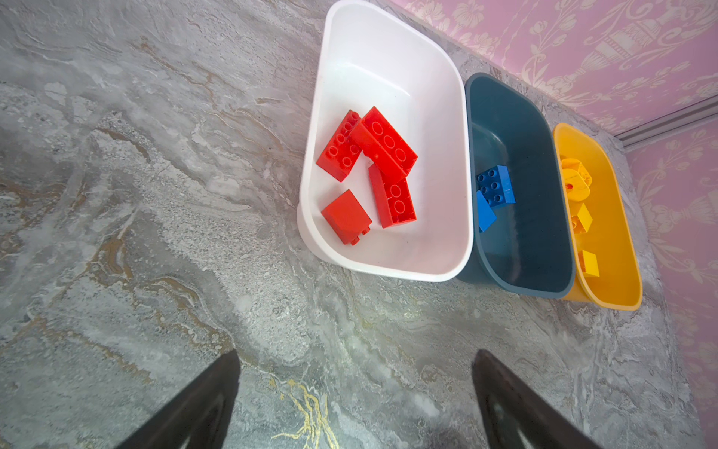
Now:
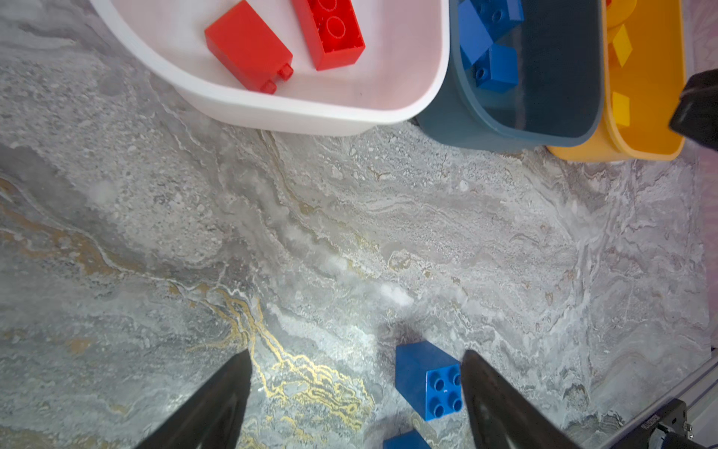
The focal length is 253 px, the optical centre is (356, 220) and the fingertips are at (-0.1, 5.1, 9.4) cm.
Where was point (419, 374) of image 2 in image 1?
out of view
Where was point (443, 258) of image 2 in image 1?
[462, 375]
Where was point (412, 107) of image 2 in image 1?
[448, 274]
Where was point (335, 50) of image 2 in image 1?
[398, 221]
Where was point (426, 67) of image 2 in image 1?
[457, 244]
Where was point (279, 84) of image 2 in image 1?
[360, 237]
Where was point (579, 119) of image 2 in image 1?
[558, 276]
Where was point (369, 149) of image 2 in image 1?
[410, 281]
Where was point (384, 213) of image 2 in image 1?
[419, 332]
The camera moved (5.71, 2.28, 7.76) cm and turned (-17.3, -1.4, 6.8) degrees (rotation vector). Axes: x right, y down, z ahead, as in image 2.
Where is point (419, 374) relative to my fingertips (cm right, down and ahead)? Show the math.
Same point in image 1: out of view, so can't triangulate
Estimated depth ≈ 17.8 cm
Right of the camera ≈ 4.5 cm
Down from the camera ≈ 10.2 cm
From the fingertips = (right, down, depth) − fingertips = (4.5, 10.2, 17.8) − (-0.1, 5.1, 9.4) = (4.6, 5.1, 8.4) cm
Between the fingers? no
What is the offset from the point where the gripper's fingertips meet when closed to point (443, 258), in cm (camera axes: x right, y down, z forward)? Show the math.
Same point in image 1: (462, 375)
Lens distortion: small
With the camera's turn undone = (462, 375) rotated by (17.3, 1.4, -6.8) degrees = (468, 273)
Shift in x = 468 − 443 = 25 px
Pixels from centre = 468 − 356 = 112 px
Depth = (focal length × move right − pixels from centre × move ahead) / shift = (253 × 5.71 − 112 × 7.76) / 25 = (1444.63 − 869.12) / 25 = 575.51 / 25 = 23.0 cm
Right of the camera ≈ 8.0 cm
Down from the camera ≈ 3.2 cm
From the fingertips = (right, down, depth) − fingertips = (8.0, 3.2, 23.0) − (-0.1, 5.1, 9.4) = (8.1, -1.9, 13.6) cm
Between the fingers? no
